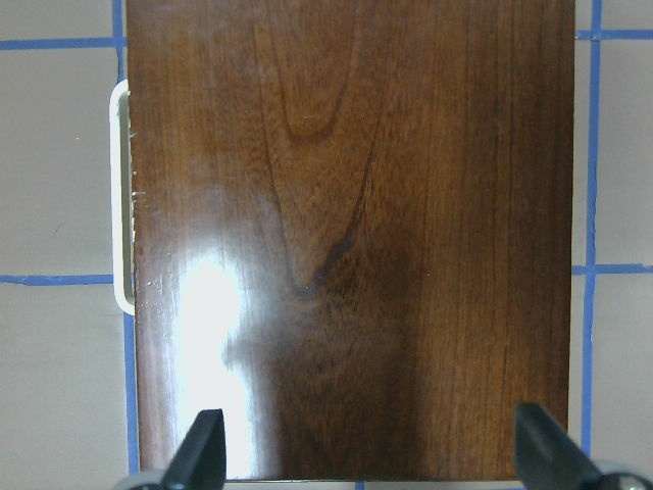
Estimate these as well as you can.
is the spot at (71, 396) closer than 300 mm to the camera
no
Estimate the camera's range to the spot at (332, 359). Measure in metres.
about 0.287 m
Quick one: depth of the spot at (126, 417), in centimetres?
about 50.2 cm
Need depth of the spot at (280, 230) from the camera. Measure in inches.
about 11.1 in
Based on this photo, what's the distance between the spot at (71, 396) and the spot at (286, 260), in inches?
about 14.3 in
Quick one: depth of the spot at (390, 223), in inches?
about 11.1 in
